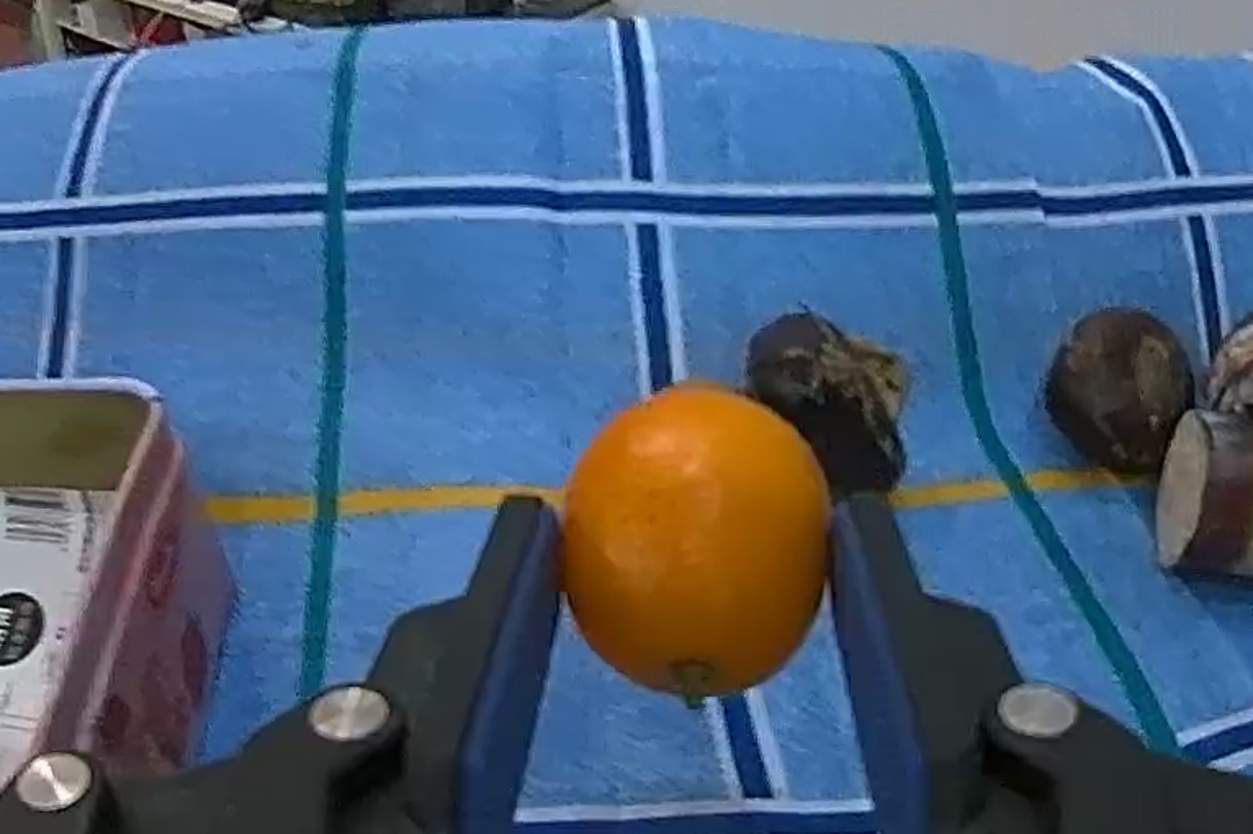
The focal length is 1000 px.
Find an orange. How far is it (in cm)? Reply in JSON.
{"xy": [697, 507], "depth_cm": 11.3}
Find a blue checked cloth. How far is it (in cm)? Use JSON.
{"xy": [388, 264], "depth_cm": 23.8}
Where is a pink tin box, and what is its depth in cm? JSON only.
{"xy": [133, 684], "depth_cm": 13.5}
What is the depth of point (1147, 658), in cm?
17.6
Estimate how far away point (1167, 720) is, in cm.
16.3
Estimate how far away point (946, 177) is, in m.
0.258
